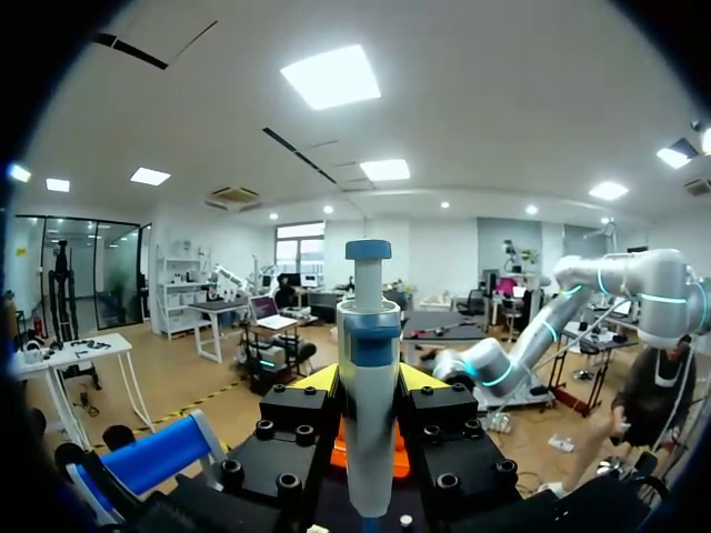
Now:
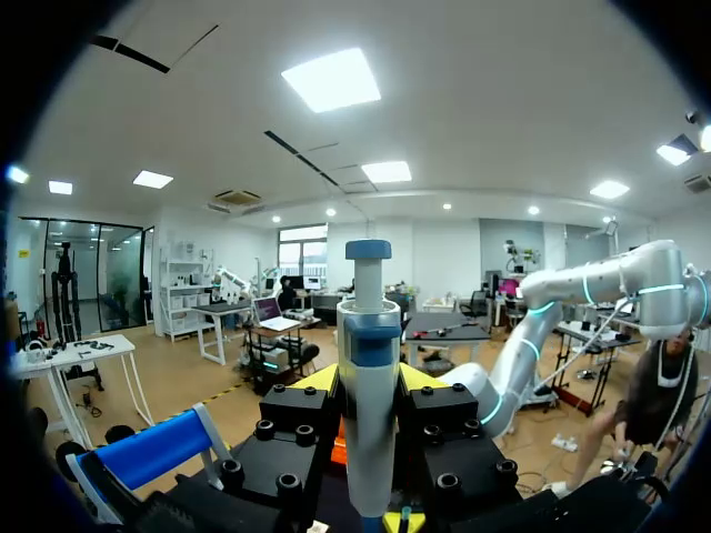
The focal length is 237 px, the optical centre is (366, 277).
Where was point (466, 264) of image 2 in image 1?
[463, 263]
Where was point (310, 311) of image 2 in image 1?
[307, 309]
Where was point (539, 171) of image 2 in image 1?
[538, 171]
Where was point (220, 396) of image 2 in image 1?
[217, 395]
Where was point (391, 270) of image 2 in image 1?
[389, 268]
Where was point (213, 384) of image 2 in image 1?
[210, 383]
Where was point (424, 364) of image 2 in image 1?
[421, 363]
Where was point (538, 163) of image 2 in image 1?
[537, 163]
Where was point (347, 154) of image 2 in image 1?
[345, 152]
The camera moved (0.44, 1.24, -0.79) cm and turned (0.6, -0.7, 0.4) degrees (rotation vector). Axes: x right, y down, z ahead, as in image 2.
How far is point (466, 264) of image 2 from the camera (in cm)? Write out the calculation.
Match in image 1: (463, 263)
Lens distortion: small
Corrected for the turn = (463, 263) rotated by (-0.6, 0.7, -0.4) degrees = (466, 265)
Disparity in y = 265 - 264 = 1 px, too small to triangulate
Depth ≈ 499.5 cm
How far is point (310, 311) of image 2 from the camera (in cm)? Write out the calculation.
Match in image 1: (307, 309)
Lens distortion: small
Corrected for the turn = (307, 309) rotated by (-0.6, 0.7, -0.4) degrees = (310, 312)
Disparity in y = 312 - 311 = 1 px, too small to triangulate
Depth ≈ 249.1 cm
